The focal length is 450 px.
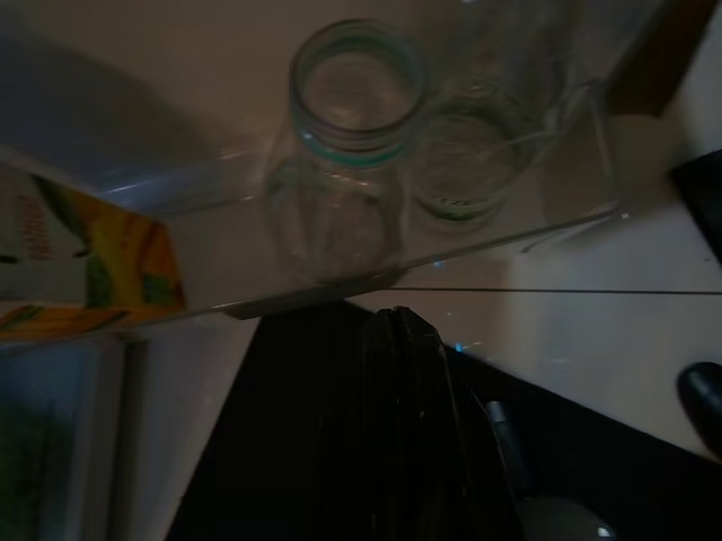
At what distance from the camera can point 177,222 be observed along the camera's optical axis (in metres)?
0.297

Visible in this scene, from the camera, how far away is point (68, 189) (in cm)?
22.7

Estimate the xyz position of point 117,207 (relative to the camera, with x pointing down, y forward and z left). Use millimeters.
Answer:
(-37, 261, 141)

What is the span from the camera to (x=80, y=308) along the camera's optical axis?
0.212 meters

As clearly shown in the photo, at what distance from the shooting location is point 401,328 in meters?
0.092

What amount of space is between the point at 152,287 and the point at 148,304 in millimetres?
12

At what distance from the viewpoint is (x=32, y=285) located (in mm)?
188

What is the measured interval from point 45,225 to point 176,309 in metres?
0.093

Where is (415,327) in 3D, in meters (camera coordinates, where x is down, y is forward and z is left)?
(0.012, 0.092, -0.011)

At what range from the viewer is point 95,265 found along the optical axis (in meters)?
0.228

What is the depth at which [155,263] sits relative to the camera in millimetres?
277

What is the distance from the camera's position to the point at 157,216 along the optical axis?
301 millimetres

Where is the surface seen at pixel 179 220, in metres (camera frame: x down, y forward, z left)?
(-0.033, 0.297, 0.119)

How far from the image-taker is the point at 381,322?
9.7 cm

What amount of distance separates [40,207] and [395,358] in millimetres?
200
